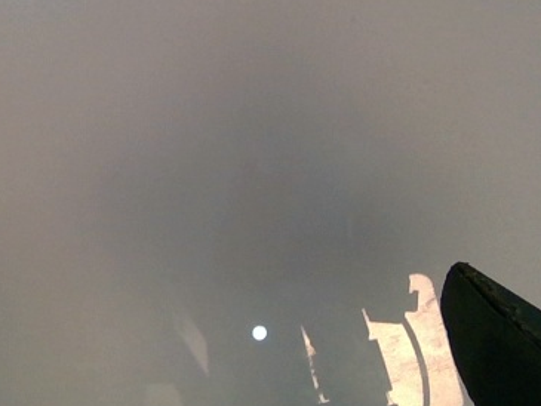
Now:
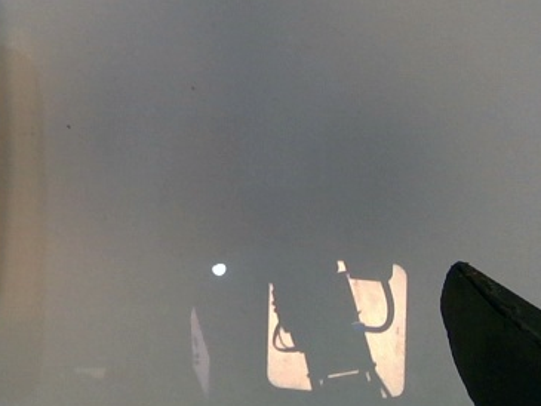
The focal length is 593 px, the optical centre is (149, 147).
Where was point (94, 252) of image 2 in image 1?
out of view
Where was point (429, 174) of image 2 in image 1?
[197, 0]
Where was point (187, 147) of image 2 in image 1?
[39, 33]
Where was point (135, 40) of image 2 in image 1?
out of view
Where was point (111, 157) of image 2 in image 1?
out of view
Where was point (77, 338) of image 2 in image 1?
out of view
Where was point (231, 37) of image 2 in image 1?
out of view
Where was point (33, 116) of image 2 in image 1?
out of view
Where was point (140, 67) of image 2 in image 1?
out of view
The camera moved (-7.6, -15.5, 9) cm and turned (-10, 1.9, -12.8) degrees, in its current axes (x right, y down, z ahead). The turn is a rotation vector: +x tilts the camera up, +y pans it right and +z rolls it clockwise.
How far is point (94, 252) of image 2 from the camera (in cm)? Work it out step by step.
In image 1: out of view, so can't triangulate
Depth by eye: about 27.8 cm
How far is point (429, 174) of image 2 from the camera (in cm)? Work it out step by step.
In image 1: (197, 0)
Lens distortion: small
Without the rotation = (197, 0) rotated by (10, -1.9, 12.8) degrees = (225, -101)
Parallax in y = -101 - 174 = -275 px
Pixels from centre = -101 - 147 = -248 px
Depth = (focal length * move down - pixels from centre * move ahead) / parallax = (593 * (-15.5) - (-248) * 9) / (-275) = (-9191.5 - (-2232)) / (-275) = -6959.5 / (-275) = 25.3 cm
